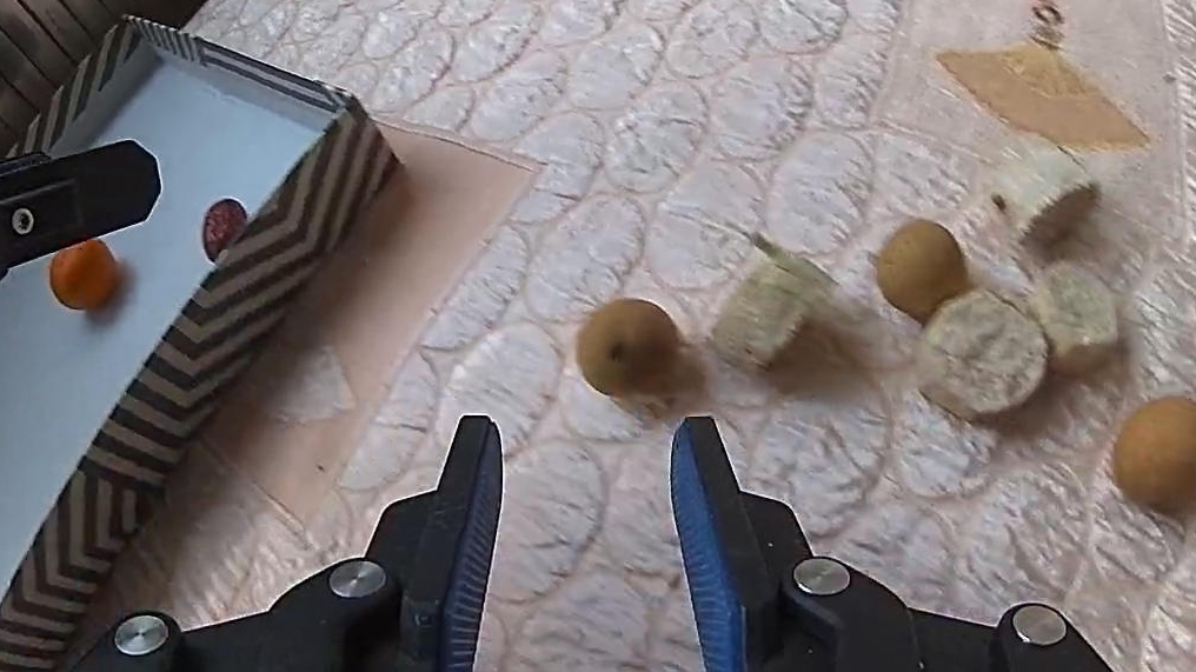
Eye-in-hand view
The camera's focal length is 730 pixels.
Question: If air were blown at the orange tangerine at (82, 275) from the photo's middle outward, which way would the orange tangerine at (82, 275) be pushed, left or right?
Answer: left

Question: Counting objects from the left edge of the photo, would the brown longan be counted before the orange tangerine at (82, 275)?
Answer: no

